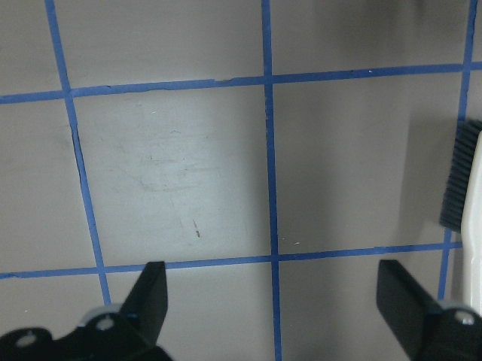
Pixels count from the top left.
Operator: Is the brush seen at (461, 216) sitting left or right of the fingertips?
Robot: My answer: right.
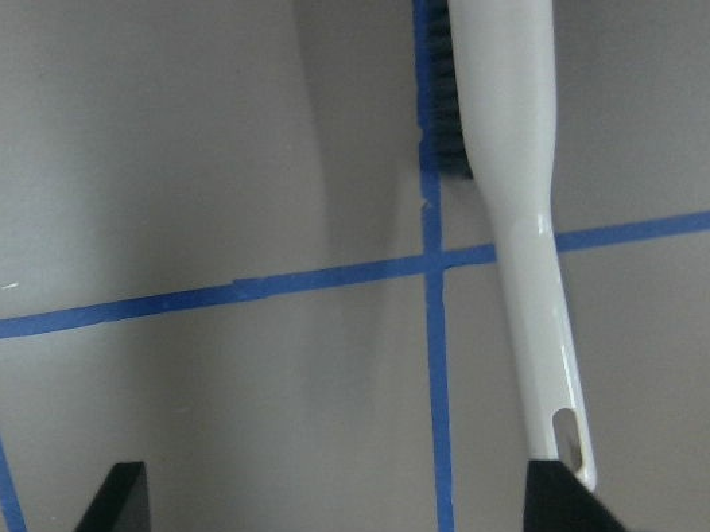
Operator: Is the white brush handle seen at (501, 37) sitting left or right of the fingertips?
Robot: My answer: right.
